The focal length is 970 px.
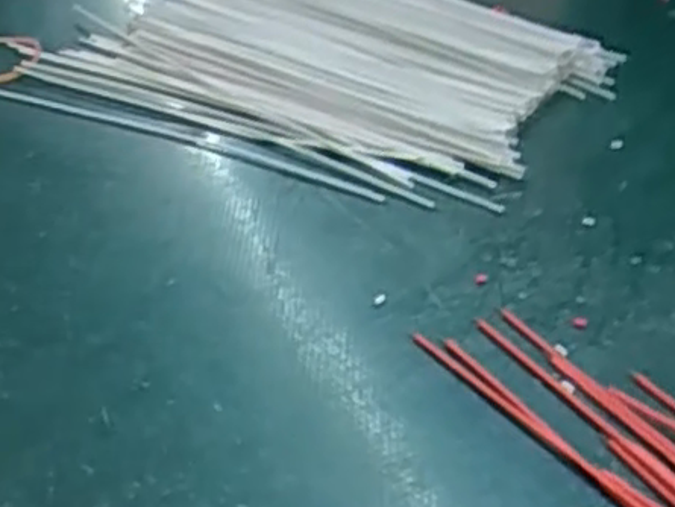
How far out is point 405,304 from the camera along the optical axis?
0.238 m

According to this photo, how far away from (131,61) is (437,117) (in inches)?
4.11

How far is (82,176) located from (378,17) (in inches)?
4.39

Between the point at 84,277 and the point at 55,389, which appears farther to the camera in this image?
the point at 84,277

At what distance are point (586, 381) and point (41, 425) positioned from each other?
12.1 cm

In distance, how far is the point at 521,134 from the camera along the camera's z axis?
0.279m

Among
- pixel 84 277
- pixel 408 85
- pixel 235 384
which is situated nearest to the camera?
pixel 235 384

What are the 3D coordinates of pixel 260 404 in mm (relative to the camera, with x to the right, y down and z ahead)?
(-17, 33, 215)

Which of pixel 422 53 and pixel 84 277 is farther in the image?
pixel 422 53

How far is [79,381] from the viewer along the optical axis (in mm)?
222

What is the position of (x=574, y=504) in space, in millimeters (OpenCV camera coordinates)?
(46, 49, 200)

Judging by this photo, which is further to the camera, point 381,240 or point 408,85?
point 408,85

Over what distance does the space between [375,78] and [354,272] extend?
0.082 m

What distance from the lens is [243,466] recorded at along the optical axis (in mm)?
205

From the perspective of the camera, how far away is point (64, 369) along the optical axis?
0.225 m

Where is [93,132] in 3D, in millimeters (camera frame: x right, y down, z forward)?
(-75, -37, 295)

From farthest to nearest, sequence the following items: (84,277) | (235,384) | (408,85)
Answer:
(408,85) → (84,277) → (235,384)

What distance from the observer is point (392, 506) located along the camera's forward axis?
197mm

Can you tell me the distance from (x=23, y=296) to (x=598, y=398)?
139 mm

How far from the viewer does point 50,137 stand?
11.51 inches

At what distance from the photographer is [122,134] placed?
0.292 meters

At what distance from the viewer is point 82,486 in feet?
0.662

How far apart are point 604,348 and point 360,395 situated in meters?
0.057
